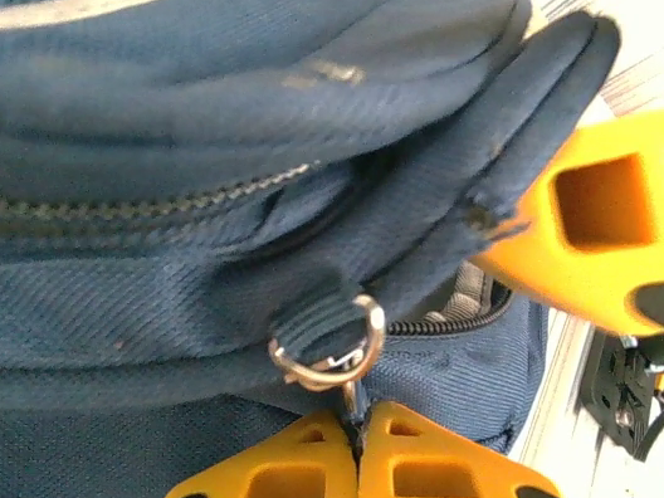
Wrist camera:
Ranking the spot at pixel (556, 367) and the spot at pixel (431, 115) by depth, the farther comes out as the spot at pixel (556, 367).
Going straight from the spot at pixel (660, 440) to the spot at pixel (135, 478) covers 418 millimeters.
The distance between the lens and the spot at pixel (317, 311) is 71 millimeters.
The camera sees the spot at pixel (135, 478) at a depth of 112 millimeters.
